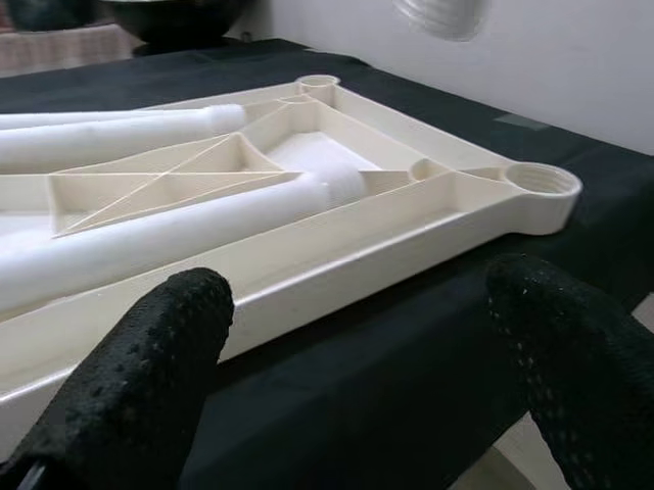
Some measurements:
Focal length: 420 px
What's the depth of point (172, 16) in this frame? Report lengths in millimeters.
~814 millimetres
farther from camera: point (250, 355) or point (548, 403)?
Point (250, 355)
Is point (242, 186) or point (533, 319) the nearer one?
Point (533, 319)
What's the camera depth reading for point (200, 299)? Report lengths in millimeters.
~83 millimetres
